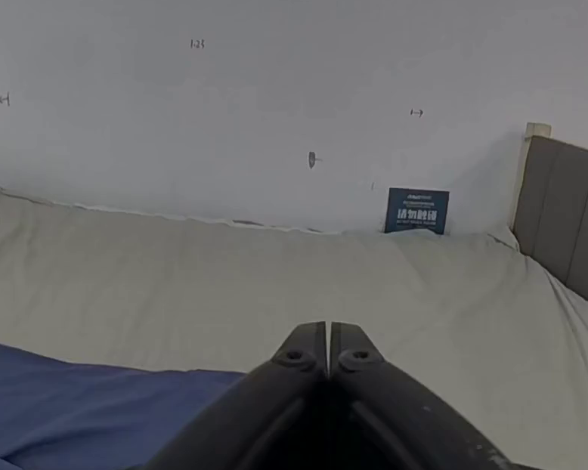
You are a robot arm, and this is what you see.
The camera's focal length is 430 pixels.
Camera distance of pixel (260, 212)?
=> I'd estimate 121 centimeters.
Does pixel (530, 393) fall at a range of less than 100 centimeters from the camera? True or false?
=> True
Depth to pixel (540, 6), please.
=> Around 97 centimeters.
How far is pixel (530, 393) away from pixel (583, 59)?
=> My estimate is 104 centimeters.
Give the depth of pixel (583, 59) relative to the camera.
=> Close to 101 centimeters.
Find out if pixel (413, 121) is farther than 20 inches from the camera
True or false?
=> True
